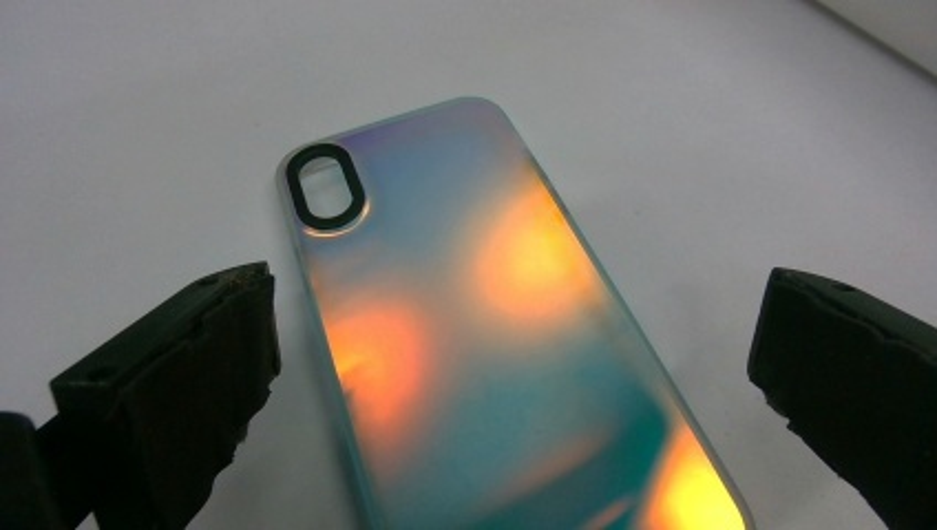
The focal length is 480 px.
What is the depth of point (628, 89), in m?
0.18
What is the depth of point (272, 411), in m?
0.12
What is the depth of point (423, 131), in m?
0.15
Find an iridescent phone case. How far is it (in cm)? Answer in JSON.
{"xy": [516, 425], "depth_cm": 11.0}
